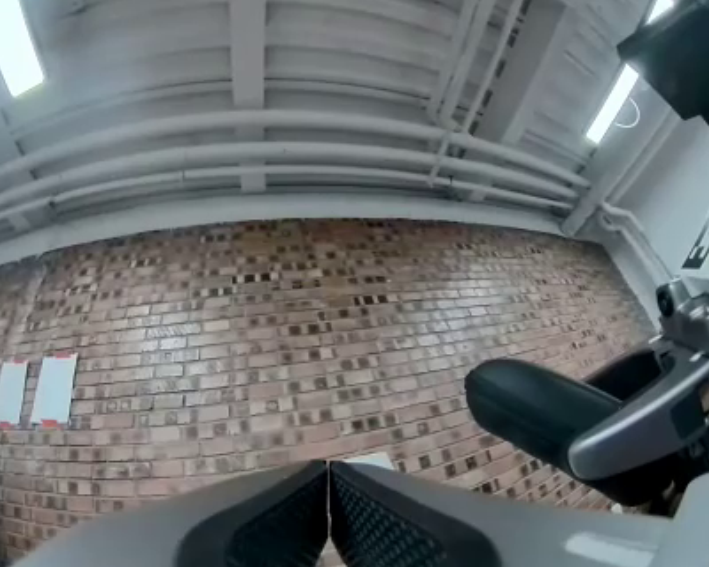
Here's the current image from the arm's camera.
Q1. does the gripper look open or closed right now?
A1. closed, or very nearly

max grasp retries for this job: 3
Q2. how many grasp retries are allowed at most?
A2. 3 retries

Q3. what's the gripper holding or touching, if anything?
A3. it doesn't seem to be holding anything.

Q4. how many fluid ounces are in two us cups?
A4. 16 fluid ounces

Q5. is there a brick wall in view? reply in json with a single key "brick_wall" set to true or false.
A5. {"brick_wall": true}

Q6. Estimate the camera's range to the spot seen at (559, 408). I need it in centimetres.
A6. 12.3

